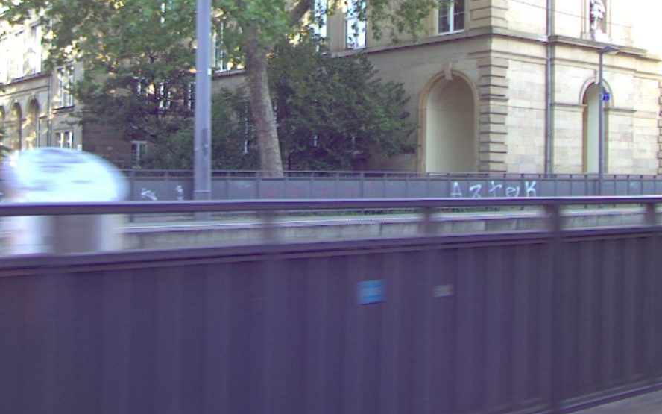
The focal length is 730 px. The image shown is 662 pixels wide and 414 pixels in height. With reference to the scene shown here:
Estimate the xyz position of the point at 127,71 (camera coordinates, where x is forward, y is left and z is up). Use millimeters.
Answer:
(31867, 9170, 5837)

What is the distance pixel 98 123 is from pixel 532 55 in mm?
21918

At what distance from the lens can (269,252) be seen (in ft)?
37.1

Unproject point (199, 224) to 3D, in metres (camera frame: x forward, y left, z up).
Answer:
(11.90, 2.16, -0.27)

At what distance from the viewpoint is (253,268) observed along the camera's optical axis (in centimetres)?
950

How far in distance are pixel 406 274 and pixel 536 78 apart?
22977 millimetres

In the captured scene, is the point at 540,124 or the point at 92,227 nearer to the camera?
the point at 92,227

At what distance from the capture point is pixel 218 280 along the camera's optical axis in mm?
8372

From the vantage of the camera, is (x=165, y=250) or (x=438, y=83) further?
(x=438, y=83)

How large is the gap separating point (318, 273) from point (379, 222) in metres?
5.22

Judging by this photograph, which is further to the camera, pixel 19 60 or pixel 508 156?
pixel 19 60

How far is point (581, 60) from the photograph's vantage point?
31.9 m

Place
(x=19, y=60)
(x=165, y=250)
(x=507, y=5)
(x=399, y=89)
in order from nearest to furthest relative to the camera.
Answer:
1. (x=165, y=250)
2. (x=507, y=5)
3. (x=399, y=89)
4. (x=19, y=60)

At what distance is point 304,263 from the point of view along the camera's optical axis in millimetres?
10016

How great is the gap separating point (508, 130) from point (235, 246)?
20.1 meters

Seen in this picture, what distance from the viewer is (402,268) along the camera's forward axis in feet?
32.8

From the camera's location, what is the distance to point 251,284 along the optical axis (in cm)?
831

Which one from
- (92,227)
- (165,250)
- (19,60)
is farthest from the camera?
(19,60)

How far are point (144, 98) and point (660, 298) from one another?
30652 millimetres

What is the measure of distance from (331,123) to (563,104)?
9770mm

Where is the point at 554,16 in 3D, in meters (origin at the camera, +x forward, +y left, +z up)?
(30.71, -8.83, 7.38)

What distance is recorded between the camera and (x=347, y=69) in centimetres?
3045

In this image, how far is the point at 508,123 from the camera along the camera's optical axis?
29661 millimetres
